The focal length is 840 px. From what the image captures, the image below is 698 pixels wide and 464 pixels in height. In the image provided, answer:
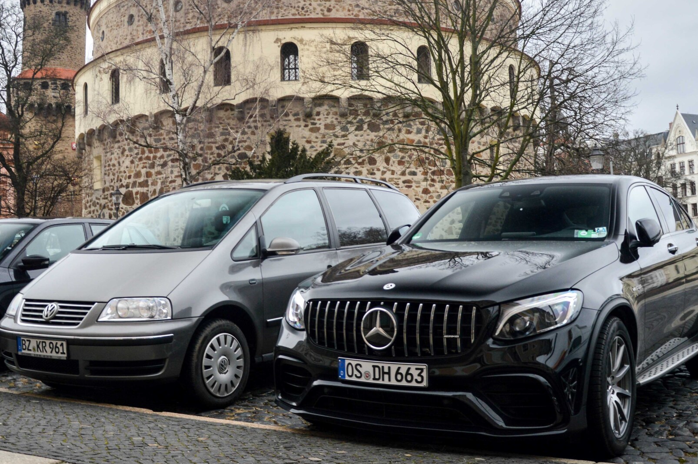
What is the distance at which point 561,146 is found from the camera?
2256cm

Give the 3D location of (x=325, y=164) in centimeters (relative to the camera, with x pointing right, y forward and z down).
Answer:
(-77, 2725, -219)

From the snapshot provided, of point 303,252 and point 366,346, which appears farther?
point 303,252

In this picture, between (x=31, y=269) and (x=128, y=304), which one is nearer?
(x=128, y=304)

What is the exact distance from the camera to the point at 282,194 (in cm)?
730

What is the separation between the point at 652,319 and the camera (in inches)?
216

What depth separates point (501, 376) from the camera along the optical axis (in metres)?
4.38

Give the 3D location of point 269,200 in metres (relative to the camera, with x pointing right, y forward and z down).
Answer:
(-0.67, 7.13, -0.27)

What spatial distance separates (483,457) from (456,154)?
18698 mm

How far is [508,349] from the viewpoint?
438 cm

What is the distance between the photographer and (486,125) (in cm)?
2309

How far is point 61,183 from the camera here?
44112mm

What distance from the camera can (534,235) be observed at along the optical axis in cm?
563

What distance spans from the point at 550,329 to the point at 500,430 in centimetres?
58

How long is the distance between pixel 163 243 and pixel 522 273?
11.1ft

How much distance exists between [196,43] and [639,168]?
24121 millimetres

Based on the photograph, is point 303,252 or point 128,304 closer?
point 128,304

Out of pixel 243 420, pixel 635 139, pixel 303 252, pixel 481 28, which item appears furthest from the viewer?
pixel 635 139

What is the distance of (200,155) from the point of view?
30445 millimetres

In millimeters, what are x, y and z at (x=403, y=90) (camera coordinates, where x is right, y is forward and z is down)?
(1712, 26415, -4494)

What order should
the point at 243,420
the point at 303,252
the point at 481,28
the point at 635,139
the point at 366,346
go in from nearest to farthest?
the point at 366,346 < the point at 243,420 < the point at 303,252 < the point at 481,28 < the point at 635,139

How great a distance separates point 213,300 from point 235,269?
15.9 inches

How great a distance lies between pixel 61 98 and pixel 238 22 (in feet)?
96.5
